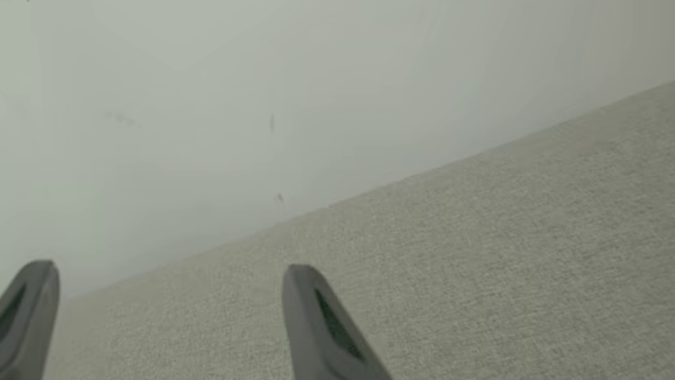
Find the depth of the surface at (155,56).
595 mm

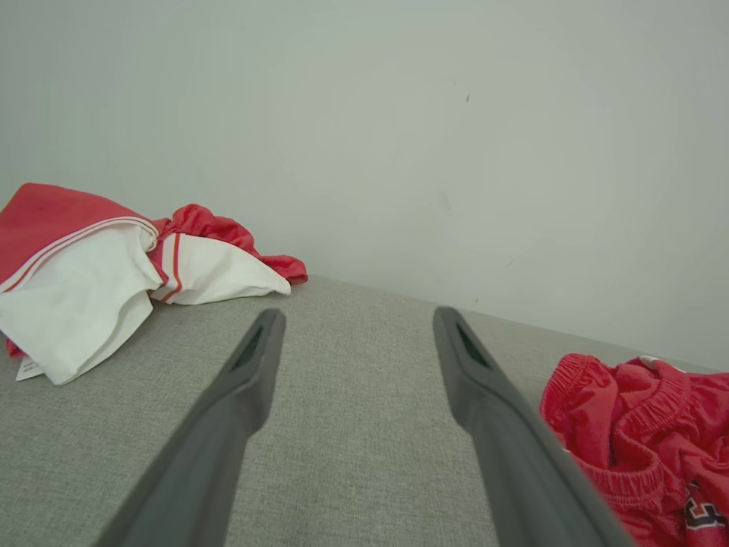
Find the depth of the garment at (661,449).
215 mm

